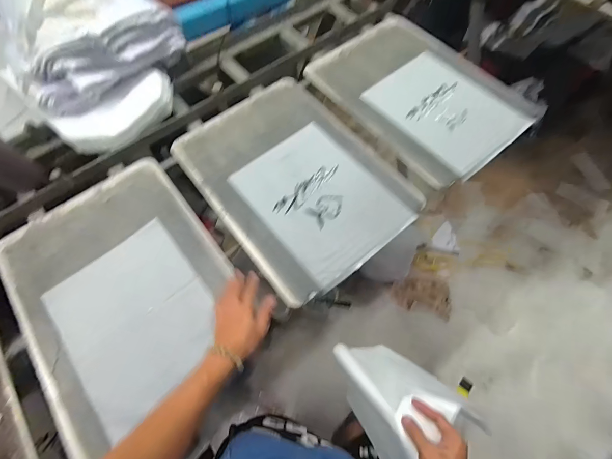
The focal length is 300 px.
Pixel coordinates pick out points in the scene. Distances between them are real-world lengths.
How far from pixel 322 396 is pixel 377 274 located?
21.78 inches

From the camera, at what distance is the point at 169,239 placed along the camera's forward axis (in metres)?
0.688

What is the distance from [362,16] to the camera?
0.977 meters

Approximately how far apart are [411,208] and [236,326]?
45.8cm

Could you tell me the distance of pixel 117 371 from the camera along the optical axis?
62.7 cm

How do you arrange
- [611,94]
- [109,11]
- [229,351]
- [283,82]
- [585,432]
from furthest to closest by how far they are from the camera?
[611,94] > [585,432] > [283,82] > [109,11] > [229,351]

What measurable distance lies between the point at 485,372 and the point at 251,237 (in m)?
1.162

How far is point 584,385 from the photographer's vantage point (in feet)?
3.829

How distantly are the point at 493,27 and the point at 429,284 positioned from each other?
1.384 meters

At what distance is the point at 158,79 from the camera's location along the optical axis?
81.2 centimetres

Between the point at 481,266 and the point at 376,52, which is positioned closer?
the point at 376,52

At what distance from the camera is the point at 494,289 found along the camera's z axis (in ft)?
4.495

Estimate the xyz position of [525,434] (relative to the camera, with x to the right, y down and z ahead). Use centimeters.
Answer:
(82.7, 77.3, 114.4)

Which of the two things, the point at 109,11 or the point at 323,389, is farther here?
the point at 323,389

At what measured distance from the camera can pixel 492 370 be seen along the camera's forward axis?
1.240 meters

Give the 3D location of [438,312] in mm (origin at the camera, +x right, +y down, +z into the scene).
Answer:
(582, 366, 1334)

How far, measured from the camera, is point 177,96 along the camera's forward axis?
89.3 centimetres

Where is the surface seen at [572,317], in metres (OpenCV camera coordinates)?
(1.068, 0.355, 1.217)

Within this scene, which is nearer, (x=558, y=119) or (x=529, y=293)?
(x=529, y=293)

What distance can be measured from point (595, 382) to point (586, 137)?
1311 mm

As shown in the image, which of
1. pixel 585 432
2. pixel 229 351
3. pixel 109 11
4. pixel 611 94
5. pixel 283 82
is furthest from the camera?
pixel 611 94

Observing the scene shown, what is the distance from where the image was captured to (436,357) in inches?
50.39

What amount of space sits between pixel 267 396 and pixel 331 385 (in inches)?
10.17
